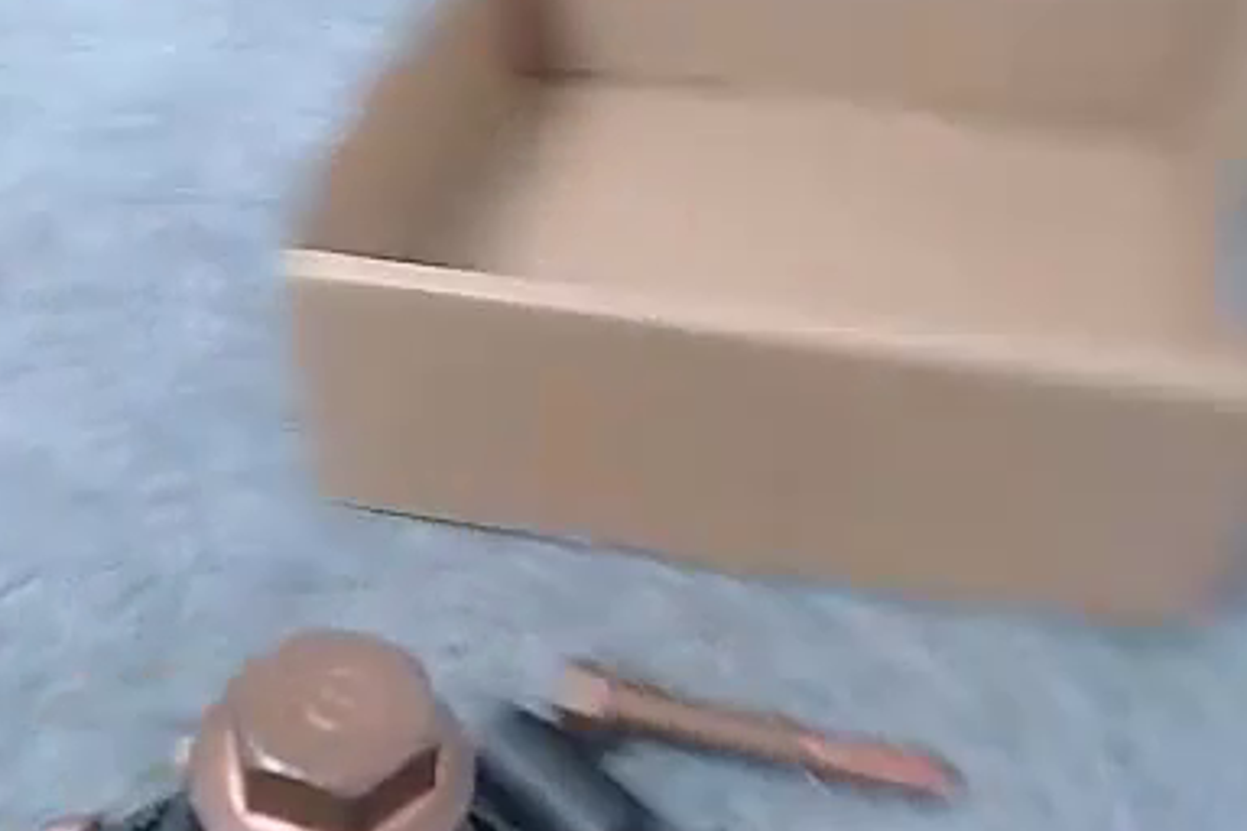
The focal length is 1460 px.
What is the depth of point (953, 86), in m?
0.404
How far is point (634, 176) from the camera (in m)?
0.403
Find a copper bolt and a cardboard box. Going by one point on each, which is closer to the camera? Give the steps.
Copper bolt: pixel (602, 702), depth ≈ 27.4 cm
Cardboard box: pixel (849, 232), depth ≈ 38.1 cm
Depths: 27.4 < 38.1
Answer: copper bolt
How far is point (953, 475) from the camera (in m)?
0.273
